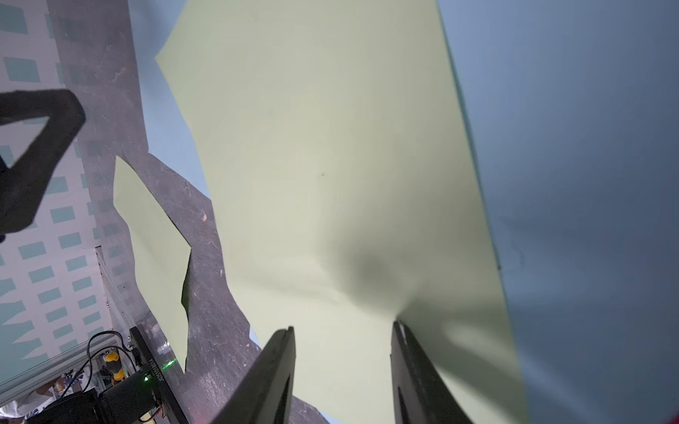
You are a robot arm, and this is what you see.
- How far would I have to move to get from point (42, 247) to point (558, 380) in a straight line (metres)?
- around 0.760 m
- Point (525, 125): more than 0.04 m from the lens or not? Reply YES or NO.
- YES
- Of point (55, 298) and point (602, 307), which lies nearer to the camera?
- point (602, 307)
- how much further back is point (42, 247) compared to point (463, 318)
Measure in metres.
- around 0.405 m
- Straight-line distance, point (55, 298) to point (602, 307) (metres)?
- around 0.850 m
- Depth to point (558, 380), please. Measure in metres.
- around 0.071 m
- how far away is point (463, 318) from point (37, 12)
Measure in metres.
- around 0.617 m
